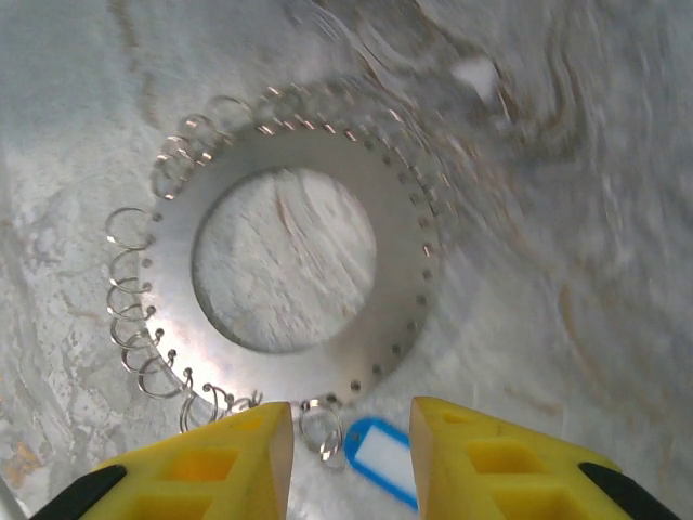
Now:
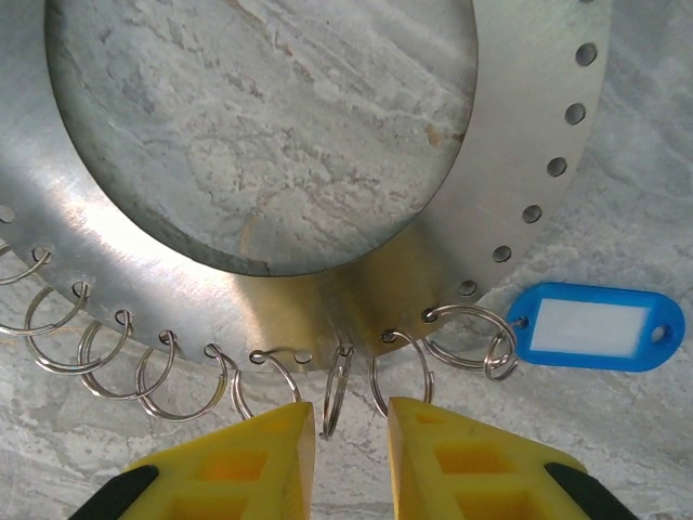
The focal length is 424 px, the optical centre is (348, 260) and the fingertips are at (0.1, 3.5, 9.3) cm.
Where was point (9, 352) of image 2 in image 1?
[95, 329]
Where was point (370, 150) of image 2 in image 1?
[313, 305]
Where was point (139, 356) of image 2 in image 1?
[152, 357]
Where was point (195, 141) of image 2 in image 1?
[240, 269]
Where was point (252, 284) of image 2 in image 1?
[229, 344]
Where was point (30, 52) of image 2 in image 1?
[200, 211]
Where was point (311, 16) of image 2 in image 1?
[312, 241]
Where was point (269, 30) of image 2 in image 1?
[293, 240]
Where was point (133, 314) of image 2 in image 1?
[164, 333]
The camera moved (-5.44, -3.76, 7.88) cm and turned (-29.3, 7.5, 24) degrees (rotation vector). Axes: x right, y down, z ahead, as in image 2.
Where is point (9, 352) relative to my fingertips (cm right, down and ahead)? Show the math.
Same point in image 1: (95, 329)
Lens distortion: small
Corrected for the turn = (95, 329) rotated by (29.3, -7.5, -24) degrees = (28, 229)
Shift in y = 229 - 352 = -123 px
Pixels from centre = 229 - 260 = -31 px
Depth = (focal length · move down - pixels from centre · move ahead) / shift = (424 · (-3.76) - (-31) · 7.88) / (-123) = (-1594.24 - (-244.28)) / (-123) = -1349.96 / (-123) = 11.0 cm
Right of the camera = (x - centre x) · depth / focal length = (9 - 348) · 11.0 / 424 = -8.8 cm
Down from the camera = (y - centre y) · depth / focal length = (352 - 260) · 11.0 / 424 = 2.4 cm
Offset = (right, down, depth) - fingertips = (-8.8, 2.4, 11.0) - (0.1, 3.5, 9.3) = (-8.9, -1.1, 1.7) cm
Between the fingers? no
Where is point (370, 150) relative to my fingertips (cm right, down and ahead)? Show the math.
Same point in image 1: (313, 305)
Lens distortion: small
Corrected for the turn = (313, 305) rotated by (29.3, -7.5, -24) degrees = (227, 108)
Shift in x = 227 - 370 = -143 px
Pixels from centre = 227 - 348 = -121 px
Depth = (focal length · move right - pixels from centre · move ahead) / shift = (424 · (-5.44) - (-121) · 7.88) / (-143) = (-2306.56 - (-953.48)) / (-143) = -1353.08 / (-143) = 9.5 cm
Right of the camera = (x - centre x) · depth / focal length = (370 - 348) · 9.5 / 424 = 0.5 cm
Down from the camera = (y - centre y) · depth / focal length = (150 - 260) · 9.5 / 424 = -2.5 cm
Offset = (right, down, depth) - fingertips = (0.5, -2.5, 9.5) - (0.1, 3.5, 9.3) = (0.4, -6.0, 0.2) cm
Between the fingers? no
